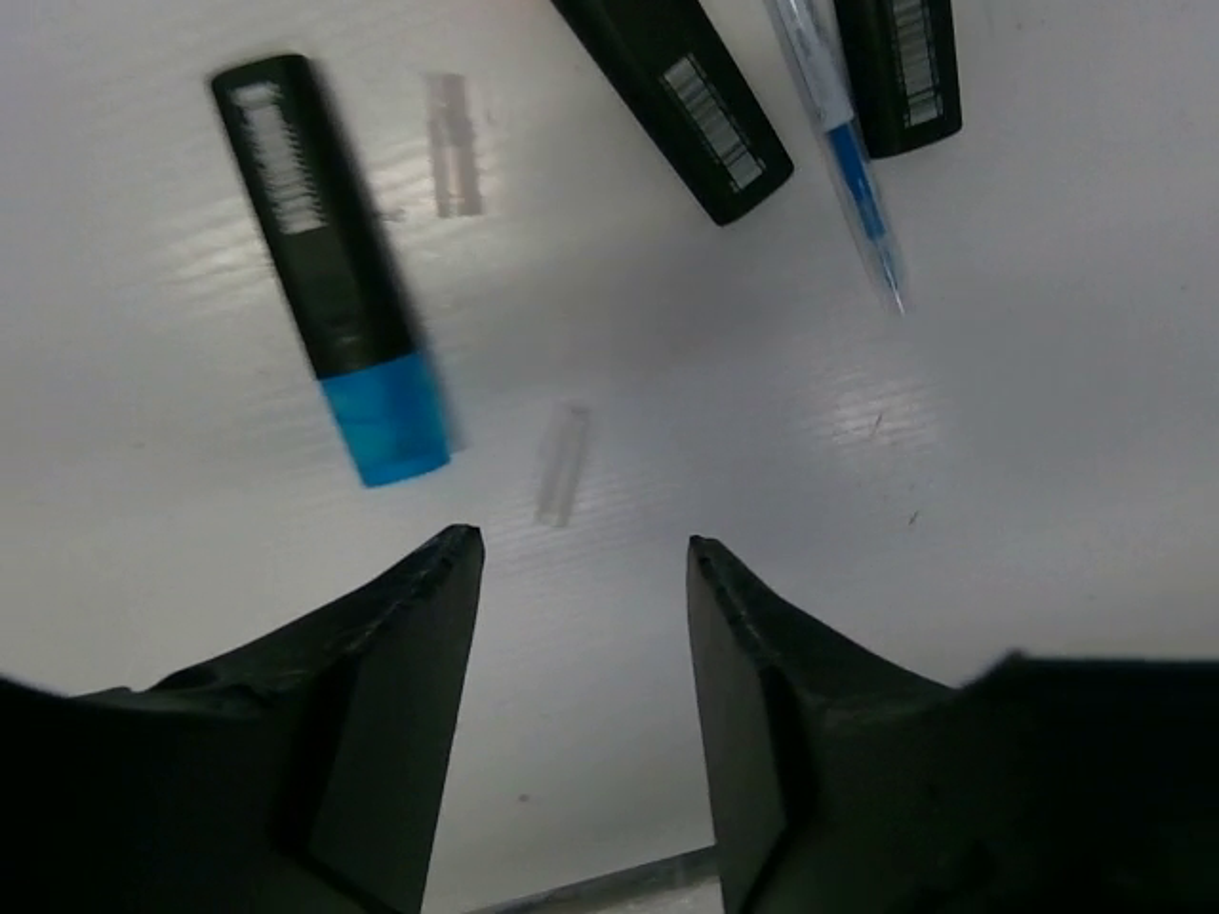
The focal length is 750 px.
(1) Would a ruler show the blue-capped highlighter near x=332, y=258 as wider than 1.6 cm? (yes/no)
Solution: Yes
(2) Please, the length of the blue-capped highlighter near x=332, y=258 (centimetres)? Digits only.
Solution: 10.3
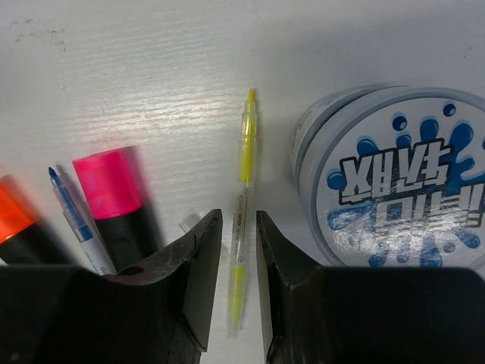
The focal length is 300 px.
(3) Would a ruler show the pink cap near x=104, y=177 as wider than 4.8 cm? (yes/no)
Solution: No
